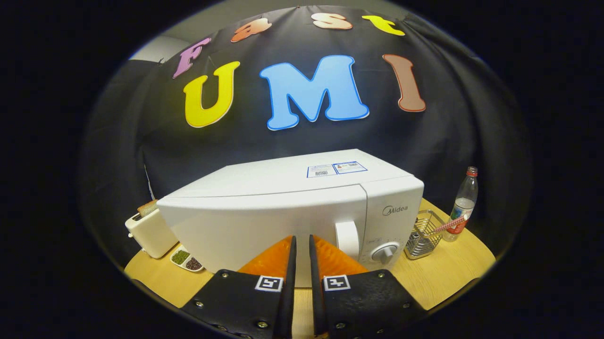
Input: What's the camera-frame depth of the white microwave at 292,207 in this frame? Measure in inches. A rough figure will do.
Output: 5 in
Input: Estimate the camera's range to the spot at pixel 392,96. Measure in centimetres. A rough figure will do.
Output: 39 cm
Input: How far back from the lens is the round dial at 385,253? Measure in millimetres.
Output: 145 mm
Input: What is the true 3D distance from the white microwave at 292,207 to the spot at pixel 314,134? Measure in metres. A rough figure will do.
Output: 0.38 m
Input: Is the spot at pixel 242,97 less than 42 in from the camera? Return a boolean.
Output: true
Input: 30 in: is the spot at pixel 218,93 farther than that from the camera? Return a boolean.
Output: false
